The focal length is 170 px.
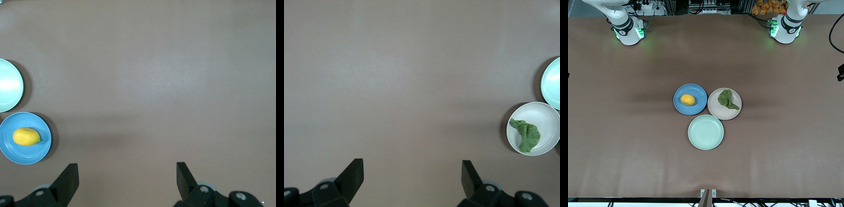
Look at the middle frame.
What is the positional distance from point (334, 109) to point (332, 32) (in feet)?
0.912

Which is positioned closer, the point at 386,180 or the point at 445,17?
the point at 445,17

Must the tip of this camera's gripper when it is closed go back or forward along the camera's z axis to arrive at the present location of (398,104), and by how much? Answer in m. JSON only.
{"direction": "forward", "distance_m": 0.452}

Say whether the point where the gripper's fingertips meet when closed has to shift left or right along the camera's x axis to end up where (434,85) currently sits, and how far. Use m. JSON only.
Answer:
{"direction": "right", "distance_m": 0.050}

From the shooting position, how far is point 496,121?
0.619 metres

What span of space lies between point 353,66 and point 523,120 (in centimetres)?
65.2

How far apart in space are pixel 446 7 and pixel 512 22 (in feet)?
0.781

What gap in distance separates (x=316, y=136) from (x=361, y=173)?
0.605 m

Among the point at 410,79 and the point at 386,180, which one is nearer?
the point at 410,79

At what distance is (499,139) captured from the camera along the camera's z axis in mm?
626

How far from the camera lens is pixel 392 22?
584 millimetres

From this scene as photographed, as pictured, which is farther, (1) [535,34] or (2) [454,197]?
(2) [454,197]

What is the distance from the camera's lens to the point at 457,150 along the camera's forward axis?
24.91 inches

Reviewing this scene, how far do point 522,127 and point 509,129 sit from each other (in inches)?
1.89

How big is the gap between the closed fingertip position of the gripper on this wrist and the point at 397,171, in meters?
0.527

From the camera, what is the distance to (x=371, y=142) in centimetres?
63.5

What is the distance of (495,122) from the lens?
61.9 cm

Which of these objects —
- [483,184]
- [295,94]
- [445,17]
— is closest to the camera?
[483,184]

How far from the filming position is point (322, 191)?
0.104 meters

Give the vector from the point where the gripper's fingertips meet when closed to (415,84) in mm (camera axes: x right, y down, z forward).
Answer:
(-17, -139, 443)

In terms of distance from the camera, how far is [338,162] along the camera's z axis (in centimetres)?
64.5

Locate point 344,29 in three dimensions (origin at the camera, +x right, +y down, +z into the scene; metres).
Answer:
(-0.280, -0.271, 0.589)

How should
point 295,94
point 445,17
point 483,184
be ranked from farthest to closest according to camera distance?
point 295,94 > point 445,17 > point 483,184

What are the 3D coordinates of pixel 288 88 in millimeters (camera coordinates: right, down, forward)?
(-503, -64, 616)

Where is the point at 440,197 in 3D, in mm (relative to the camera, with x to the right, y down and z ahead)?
(69, 365, 656)

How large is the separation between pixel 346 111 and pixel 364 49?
0.236 meters

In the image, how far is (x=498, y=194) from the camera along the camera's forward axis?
99 mm
